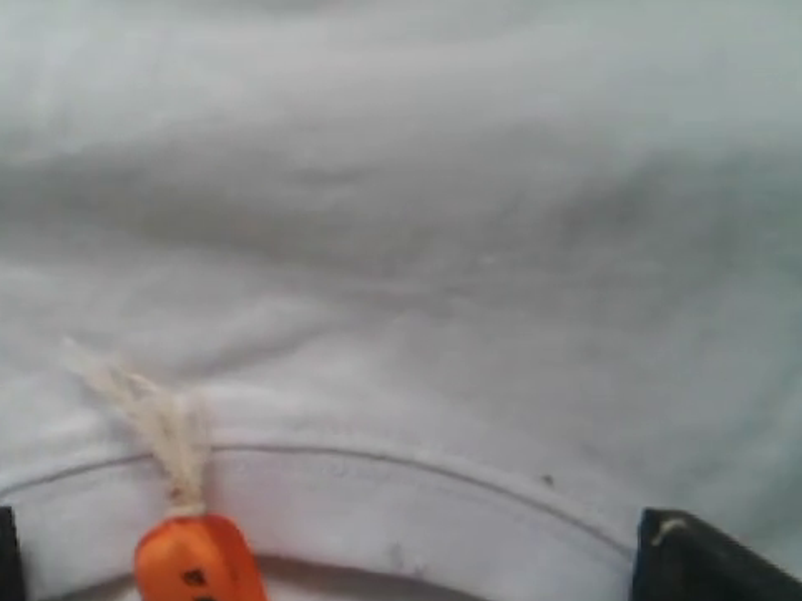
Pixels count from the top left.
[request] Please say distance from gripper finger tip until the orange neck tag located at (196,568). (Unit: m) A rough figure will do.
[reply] 0.02 m
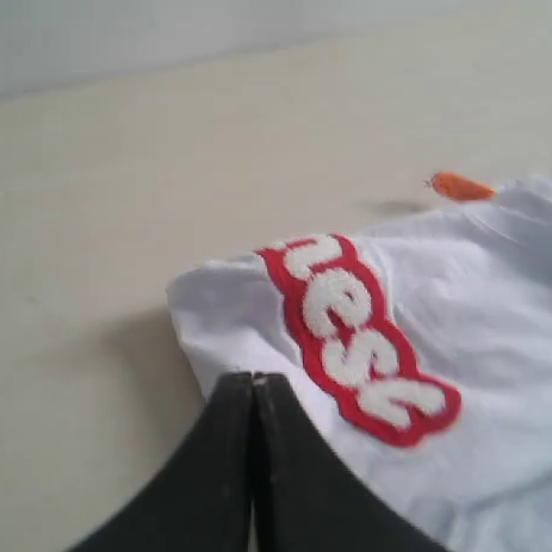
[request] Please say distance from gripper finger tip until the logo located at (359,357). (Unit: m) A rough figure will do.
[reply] 0.24 m
